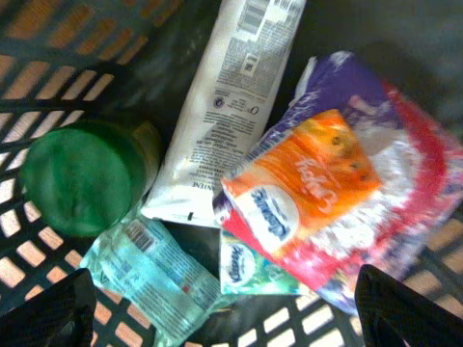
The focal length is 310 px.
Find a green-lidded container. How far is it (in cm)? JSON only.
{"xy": [93, 162], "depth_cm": 16.8}
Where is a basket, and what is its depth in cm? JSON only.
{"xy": [32, 64], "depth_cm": 15.8}
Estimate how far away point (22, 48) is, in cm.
14.6
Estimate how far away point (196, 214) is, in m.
0.22
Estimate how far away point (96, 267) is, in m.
0.24
